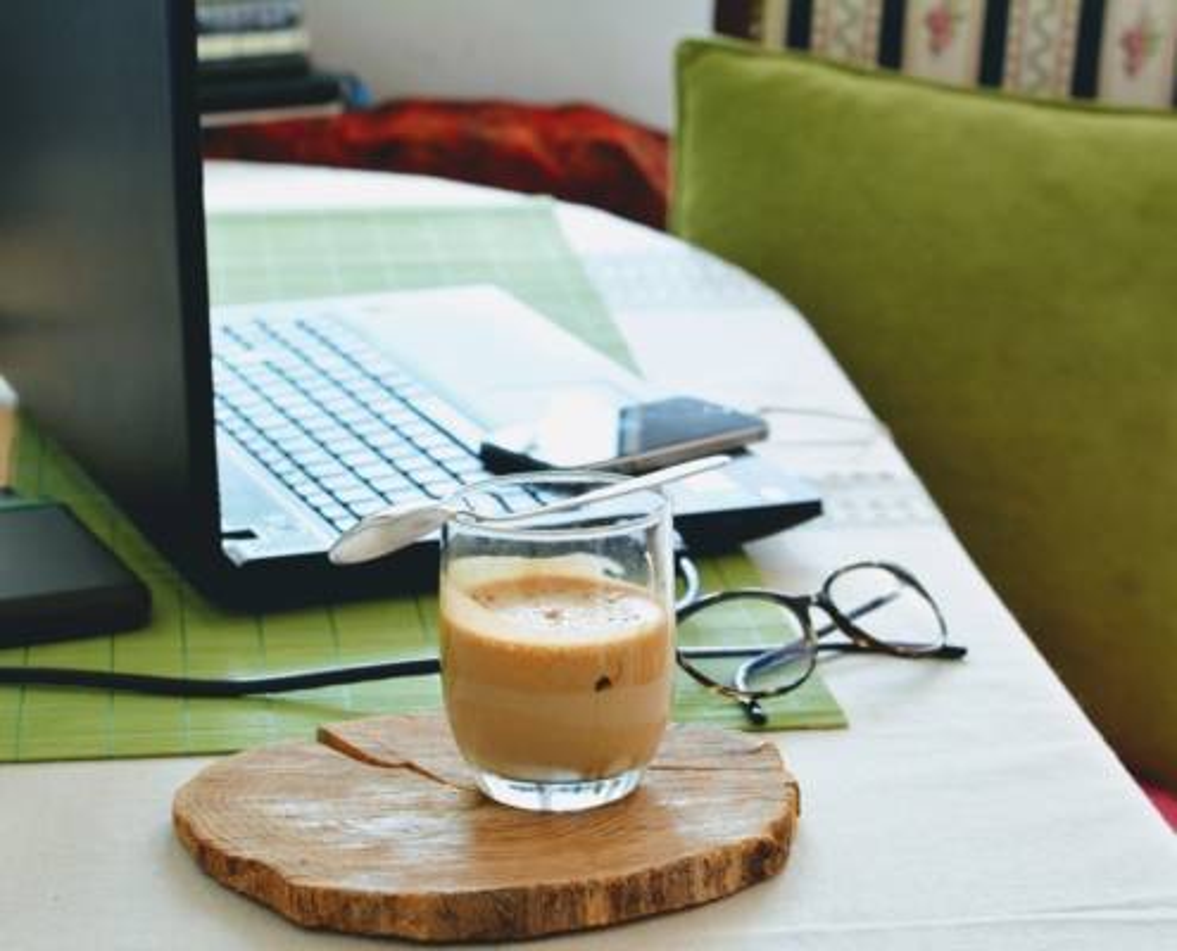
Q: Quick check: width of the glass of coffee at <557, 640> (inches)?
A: 2.9
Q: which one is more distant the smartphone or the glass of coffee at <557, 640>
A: smartphone
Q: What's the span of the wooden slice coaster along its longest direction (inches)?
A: 7.7
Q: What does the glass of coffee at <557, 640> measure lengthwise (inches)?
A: 4.3
